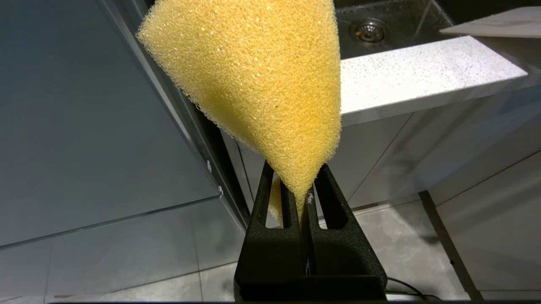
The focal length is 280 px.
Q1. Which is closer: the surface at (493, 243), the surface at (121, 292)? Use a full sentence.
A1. Between the surface at (121, 292) and the surface at (493, 243), the nearer to the camera turns out to be the surface at (493, 243).

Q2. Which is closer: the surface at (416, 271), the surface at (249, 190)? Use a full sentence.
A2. Between the surface at (249, 190) and the surface at (416, 271), the nearer to the camera turns out to be the surface at (249, 190).

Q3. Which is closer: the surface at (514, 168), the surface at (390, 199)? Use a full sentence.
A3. Between the surface at (390, 199) and the surface at (514, 168), the nearer to the camera turns out to be the surface at (514, 168).

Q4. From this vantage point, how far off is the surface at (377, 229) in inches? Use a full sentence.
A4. The photo places the surface at (377, 229) at a depth of 44.6 in.

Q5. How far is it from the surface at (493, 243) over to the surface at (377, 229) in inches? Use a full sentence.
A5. The surface at (377, 229) lies at a distance from the surface at (493, 243) of about 15.3 in.

